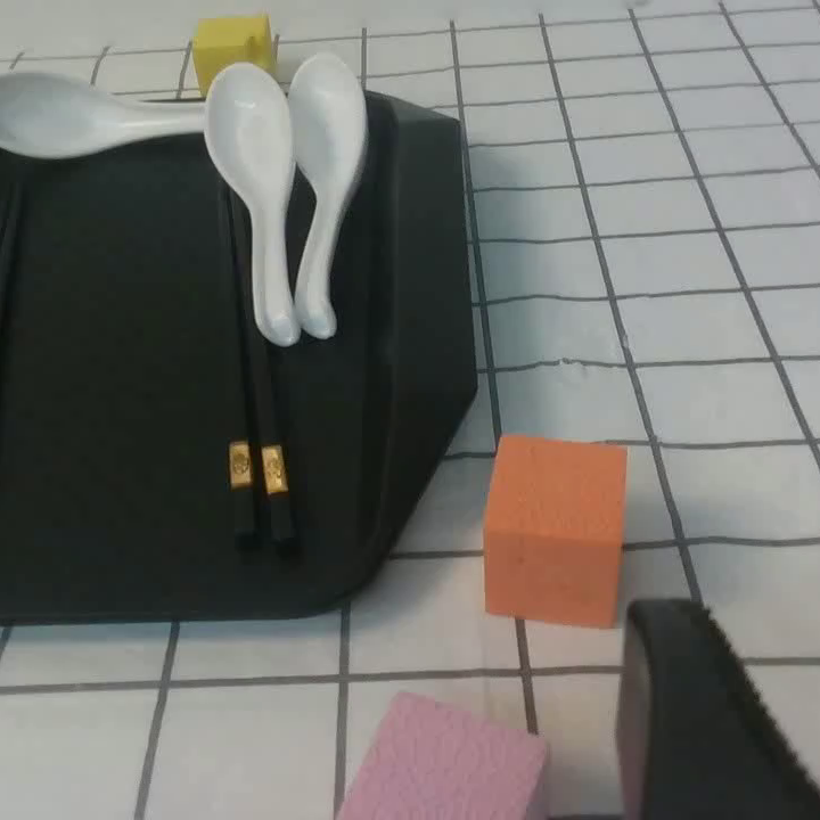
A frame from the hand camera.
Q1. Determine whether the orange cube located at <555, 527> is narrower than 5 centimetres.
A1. yes

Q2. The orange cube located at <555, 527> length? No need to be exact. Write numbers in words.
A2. five centimetres

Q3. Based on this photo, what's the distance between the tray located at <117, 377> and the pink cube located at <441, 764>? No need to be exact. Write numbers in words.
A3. twenty-one centimetres

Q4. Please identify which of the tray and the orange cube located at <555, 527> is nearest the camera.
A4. the orange cube

